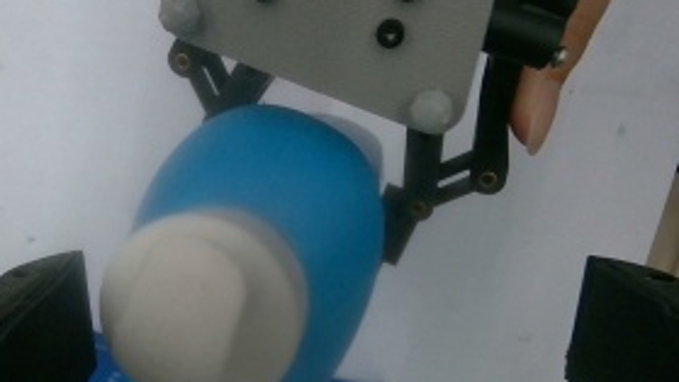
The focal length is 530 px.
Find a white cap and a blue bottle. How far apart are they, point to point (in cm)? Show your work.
White cap: pixel (205, 285), depth ~ 7.7 cm
Blue bottle: pixel (244, 268), depth ~ 7.6 cm
Gap across the image ~ 0.6 cm
Depth gap = 7.7 - 7.6 = 0.1 cm
Straight-line distance = sqrt(gap across the image**2 + depth gap**2) = sqrt(0.6**2 + 0.1**2) = 0.6 cm
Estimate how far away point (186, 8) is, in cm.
8.6
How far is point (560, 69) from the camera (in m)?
0.13
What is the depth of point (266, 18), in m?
0.09
